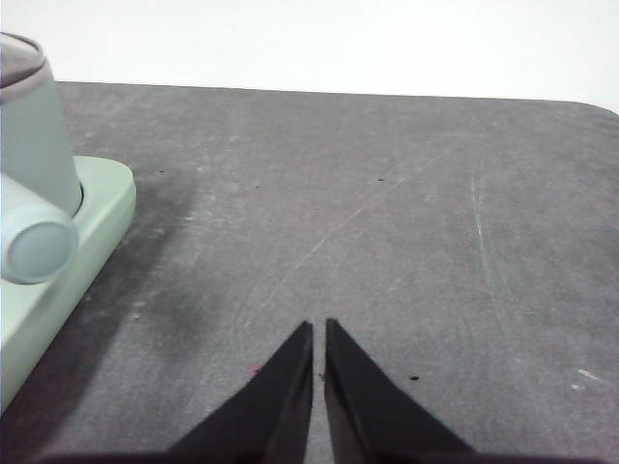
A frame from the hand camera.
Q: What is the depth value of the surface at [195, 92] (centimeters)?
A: 65.2cm
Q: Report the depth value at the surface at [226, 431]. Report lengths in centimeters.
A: 7.1cm
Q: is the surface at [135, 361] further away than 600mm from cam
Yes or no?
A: No
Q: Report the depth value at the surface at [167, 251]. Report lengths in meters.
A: 0.334m
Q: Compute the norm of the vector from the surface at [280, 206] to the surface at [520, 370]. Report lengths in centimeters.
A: 23.1cm
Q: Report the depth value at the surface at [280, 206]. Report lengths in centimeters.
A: 39.4cm
